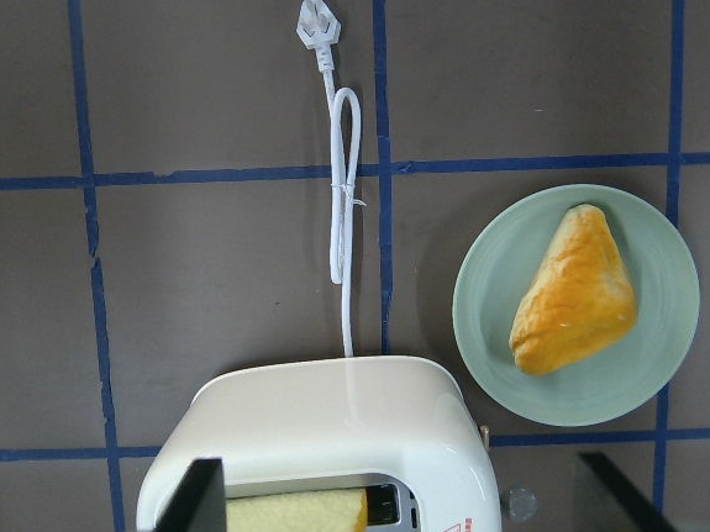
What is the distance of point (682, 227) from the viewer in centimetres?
47.6

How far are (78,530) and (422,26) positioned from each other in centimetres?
53.5

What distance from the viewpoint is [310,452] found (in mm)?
340

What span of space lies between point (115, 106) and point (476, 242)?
313 mm

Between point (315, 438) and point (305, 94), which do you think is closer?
point (315, 438)

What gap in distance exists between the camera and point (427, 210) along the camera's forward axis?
1.558 feet

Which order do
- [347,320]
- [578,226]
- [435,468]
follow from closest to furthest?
[435,468]
[578,226]
[347,320]

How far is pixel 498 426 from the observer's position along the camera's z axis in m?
0.501

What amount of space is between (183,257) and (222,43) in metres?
0.178

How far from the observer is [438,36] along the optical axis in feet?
1.487

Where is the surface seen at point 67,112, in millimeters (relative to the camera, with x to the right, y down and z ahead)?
(-235, -125, 465)

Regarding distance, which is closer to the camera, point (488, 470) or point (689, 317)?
point (488, 470)

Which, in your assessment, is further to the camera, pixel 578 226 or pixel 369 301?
pixel 369 301

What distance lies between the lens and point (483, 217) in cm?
47.6

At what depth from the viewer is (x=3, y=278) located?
1.596ft

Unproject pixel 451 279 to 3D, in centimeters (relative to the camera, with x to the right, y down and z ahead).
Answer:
(8.2, 1.1, 48.3)

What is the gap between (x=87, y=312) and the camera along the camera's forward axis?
490 millimetres

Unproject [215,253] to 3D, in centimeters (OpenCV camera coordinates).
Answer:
(-11.8, -1.0, 48.2)

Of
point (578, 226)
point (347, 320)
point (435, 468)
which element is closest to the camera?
point (435, 468)

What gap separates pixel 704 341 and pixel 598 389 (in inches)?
4.01

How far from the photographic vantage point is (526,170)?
18.47 inches

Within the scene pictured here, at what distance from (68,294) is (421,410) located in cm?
31.7

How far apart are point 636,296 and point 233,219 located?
0.345 metres
